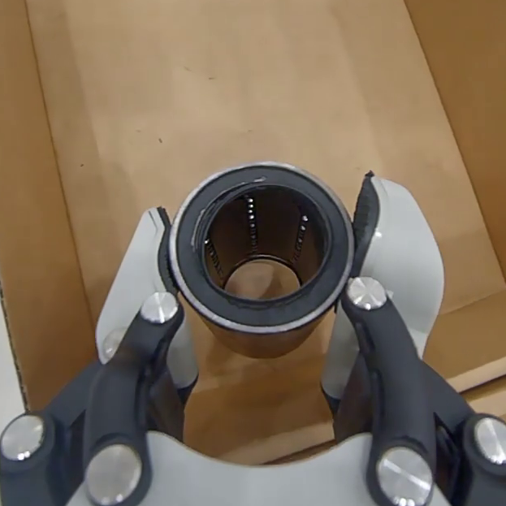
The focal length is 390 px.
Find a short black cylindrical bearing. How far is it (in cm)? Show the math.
Location: (257, 312)
Edge pixels: (198, 187), (324, 314)
Span in the image = √((324 − 198)² + (314 − 187)²) = 179 px
True span ≈ 4.9 cm
Distance from the camera = focal length × true span ÷ span in the image = 390 × 4.9 ÷ 179 = 10.7 cm
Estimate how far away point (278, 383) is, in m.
0.163
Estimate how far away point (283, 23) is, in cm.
21.1
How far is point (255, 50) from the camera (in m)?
0.207
